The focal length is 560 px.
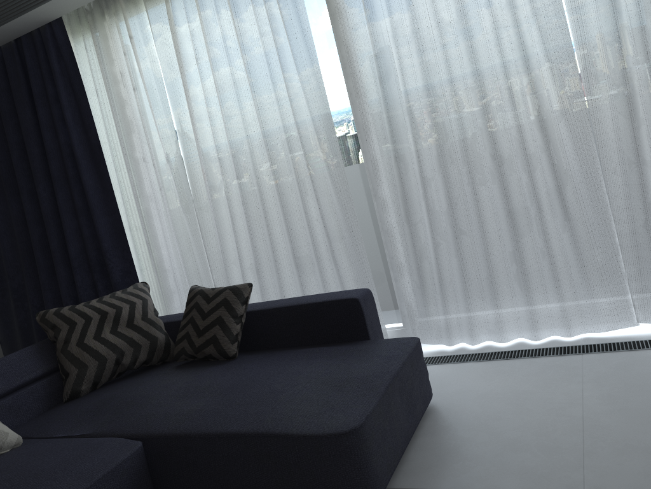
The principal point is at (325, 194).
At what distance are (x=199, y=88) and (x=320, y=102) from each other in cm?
87

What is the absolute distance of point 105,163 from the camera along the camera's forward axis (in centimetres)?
390

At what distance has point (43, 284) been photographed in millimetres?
4233

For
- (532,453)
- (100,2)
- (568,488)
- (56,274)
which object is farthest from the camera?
(56,274)

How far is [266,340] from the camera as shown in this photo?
2.83 metres

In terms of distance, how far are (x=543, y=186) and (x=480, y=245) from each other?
432 mm

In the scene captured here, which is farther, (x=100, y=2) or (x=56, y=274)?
(x=56, y=274)

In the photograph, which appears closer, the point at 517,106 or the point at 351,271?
the point at 517,106

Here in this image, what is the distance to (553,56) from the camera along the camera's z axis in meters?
2.67

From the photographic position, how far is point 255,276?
363cm

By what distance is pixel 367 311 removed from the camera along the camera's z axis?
263 centimetres

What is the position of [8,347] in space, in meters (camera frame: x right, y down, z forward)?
(-2.58, 1.24, 4.57)

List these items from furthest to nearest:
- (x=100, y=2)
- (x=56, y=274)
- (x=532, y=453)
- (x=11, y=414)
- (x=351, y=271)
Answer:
(x=56, y=274) > (x=100, y=2) > (x=351, y=271) > (x=11, y=414) > (x=532, y=453)

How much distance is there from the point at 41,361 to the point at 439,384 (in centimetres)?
194

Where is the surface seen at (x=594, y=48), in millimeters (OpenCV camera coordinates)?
(1252, -676, 2611)

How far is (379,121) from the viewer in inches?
122

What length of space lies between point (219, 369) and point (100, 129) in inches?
86.1

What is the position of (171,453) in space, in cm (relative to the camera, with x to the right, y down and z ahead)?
(-56, 95, 205)

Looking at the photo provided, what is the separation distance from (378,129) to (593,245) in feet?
4.04

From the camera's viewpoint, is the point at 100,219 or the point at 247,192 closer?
the point at 247,192

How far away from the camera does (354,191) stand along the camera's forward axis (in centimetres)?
335

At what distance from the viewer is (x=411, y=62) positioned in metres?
2.99

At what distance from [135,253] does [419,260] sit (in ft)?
6.78
